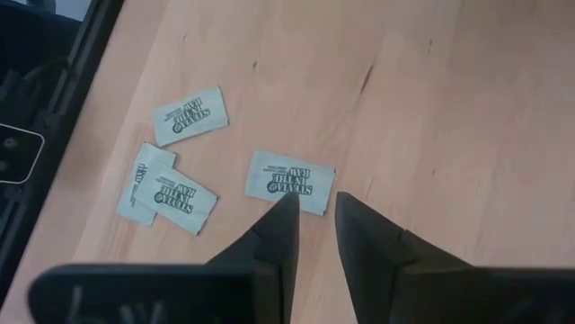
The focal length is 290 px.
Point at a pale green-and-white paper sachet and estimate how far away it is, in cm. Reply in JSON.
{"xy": [280, 175], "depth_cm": 21.8}
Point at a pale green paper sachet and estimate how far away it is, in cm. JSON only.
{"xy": [171, 193], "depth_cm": 22.8}
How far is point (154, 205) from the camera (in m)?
0.230
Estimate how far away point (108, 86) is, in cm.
25.6
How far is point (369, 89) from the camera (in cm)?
21.7
